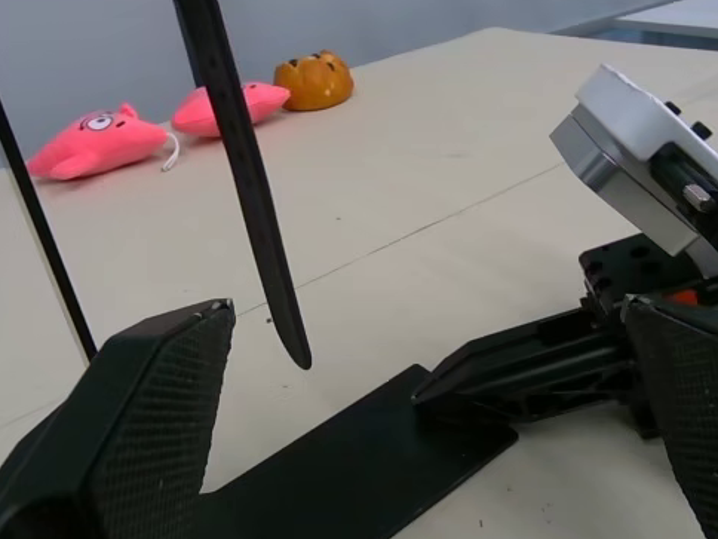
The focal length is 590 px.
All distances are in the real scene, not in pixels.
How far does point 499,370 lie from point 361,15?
0.766 m

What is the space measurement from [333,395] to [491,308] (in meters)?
0.087

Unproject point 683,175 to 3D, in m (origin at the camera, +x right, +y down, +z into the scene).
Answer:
(0.077, -0.022, 0.133)

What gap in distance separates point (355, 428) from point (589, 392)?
0.086 m

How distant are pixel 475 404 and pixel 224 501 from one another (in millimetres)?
92

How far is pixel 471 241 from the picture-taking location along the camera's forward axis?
32.9 cm

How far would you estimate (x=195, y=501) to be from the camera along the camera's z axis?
83 mm

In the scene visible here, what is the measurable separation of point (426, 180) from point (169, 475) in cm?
35.4

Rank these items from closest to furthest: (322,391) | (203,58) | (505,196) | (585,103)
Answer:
(203,58) < (585,103) < (322,391) < (505,196)

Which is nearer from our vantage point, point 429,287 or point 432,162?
point 429,287

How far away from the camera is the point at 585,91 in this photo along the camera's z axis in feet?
0.512

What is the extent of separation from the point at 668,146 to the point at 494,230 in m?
0.198

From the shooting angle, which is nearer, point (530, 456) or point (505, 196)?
point (530, 456)

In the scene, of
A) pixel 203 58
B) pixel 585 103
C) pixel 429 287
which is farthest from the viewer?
pixel 429 287

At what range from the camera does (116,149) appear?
503mm

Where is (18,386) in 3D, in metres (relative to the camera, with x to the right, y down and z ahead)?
(-0.157, 0.054, 0.274)

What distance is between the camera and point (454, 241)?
332mm

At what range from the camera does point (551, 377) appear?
0.191m

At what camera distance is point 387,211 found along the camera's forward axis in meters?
0.375

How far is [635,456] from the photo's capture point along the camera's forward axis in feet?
0.624

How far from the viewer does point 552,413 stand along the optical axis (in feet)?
0.663

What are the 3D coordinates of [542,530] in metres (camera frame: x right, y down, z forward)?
(0.056, 0.079, 0.174)

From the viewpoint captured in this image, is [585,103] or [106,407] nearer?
[106,407]
